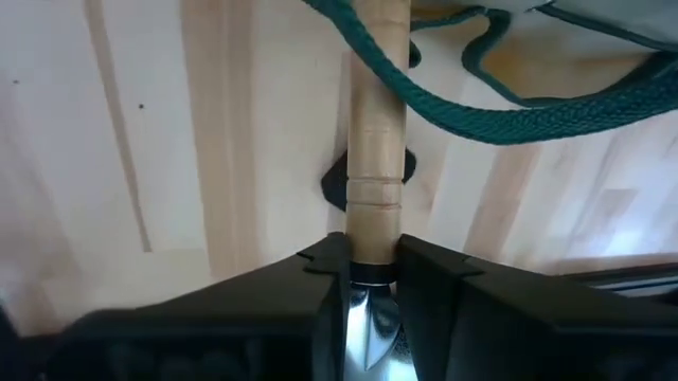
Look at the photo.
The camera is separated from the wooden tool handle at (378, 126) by 96 mm.
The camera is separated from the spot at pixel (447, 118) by 97 mm.
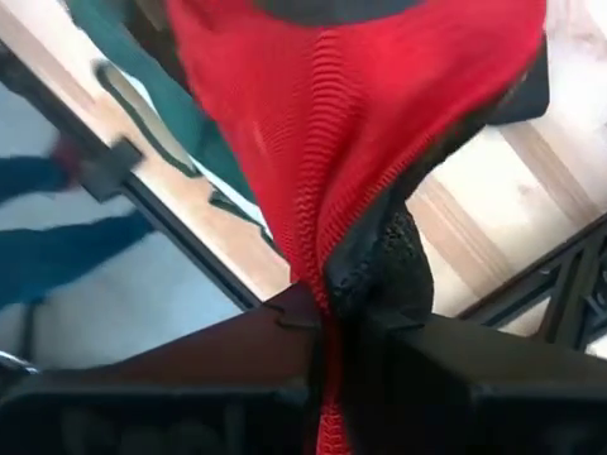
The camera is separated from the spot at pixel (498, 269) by 337 mm.
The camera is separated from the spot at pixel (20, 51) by 305 mm.
